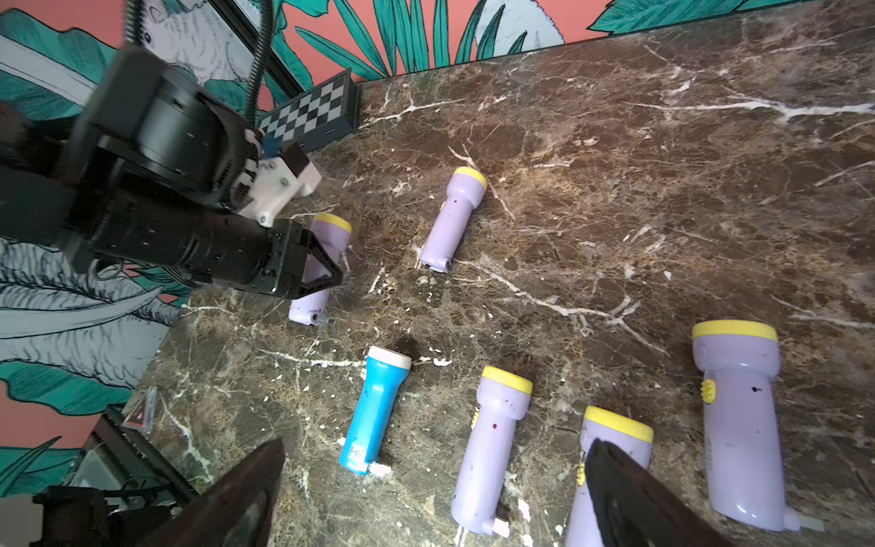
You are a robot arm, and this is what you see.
How much reach is still needed along the approach axis to get level with the small plug at pixel <324, 321>, in cm? Answer in JSON.

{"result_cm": 26.6}

Does aligning the hand with the small plug at pixel <324, 321> involve moving right? Answer in JSON.

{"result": false}

